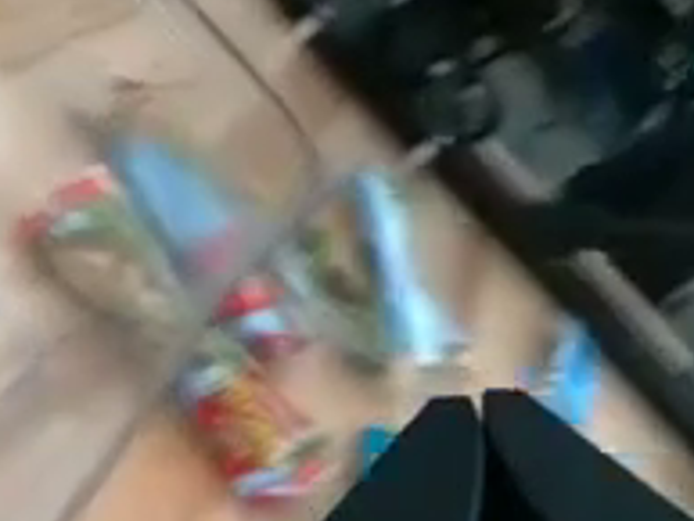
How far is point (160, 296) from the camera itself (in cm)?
37.5

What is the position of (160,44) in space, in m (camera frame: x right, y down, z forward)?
(-0.089, -0.103, 0.559)

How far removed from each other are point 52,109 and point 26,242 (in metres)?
0.085

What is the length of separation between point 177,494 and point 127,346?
5.2 centimetres

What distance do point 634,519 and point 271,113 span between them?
55.0 cm

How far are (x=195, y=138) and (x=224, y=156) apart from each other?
1.8 cm

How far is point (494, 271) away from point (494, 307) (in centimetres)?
4.5

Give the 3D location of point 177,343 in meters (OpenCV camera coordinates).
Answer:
(-0.054, 0.026, 0.376)

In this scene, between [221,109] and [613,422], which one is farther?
[613,422]

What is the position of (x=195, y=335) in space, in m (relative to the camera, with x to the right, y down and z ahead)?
(-0.048, 0.024, 0.376)

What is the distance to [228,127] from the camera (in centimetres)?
56.0

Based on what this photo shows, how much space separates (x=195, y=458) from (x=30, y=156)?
0.408ft

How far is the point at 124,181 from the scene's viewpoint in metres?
0.448

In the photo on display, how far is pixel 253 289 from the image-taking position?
42.9 centimetres

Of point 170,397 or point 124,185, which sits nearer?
point 170,397

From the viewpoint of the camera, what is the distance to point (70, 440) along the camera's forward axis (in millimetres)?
333

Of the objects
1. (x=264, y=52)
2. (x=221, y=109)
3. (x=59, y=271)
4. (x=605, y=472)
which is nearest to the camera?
(x=605, y=472)

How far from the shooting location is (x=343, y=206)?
23.81 inches

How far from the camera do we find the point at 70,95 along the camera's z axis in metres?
0.460

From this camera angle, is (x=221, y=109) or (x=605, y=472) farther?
(x=221, y=109)

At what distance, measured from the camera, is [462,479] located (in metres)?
0.085

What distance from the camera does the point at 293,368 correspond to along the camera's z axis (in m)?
0.457

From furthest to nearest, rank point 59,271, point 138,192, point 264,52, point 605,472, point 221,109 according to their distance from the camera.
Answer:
point 264,52
point 221,109
point 138,192
point 59,271
point 605,472
